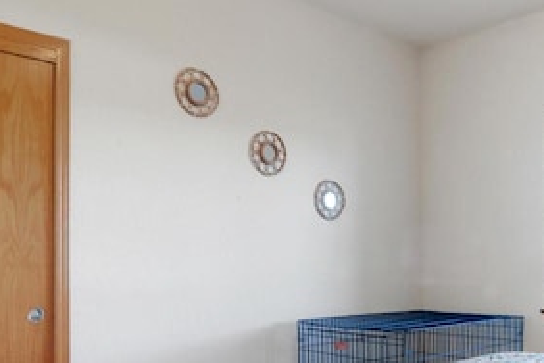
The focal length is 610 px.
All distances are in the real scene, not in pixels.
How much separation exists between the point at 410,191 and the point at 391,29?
3.51 ft

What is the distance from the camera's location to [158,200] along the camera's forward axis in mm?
3009

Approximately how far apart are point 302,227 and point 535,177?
56.2 inches

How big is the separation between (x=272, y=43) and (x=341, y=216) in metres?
1.09

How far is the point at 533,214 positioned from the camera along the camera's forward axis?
355 cm

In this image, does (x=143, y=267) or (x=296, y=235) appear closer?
(x=143, y=267)

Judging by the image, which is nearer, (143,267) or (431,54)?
(143,267)

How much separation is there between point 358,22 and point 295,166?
1.09 metres

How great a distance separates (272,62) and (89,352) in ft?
6.05

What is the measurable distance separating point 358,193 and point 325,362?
3.64 feet

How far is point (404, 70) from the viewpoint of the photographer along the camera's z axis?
4.30 meters

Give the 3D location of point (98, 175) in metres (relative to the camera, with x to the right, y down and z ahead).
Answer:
(-0.77, -0.01, 2.85)

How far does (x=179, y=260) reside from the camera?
304cm

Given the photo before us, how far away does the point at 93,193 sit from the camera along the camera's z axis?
9.25 feet

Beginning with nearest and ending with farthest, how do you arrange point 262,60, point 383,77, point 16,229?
point 16,229, point 262,60, point 383,77

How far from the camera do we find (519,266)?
3.57 m

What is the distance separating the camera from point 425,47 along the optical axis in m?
4.36

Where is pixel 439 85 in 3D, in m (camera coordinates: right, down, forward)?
(1.16, -0.65, 4.24)

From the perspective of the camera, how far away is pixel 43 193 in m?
2.68

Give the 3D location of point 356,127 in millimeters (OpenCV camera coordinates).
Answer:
(550, -334, 3943)

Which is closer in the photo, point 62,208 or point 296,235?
point 62,208

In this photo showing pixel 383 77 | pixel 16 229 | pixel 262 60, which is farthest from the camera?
pixel 383 77

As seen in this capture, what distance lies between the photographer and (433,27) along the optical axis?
13.2 feet
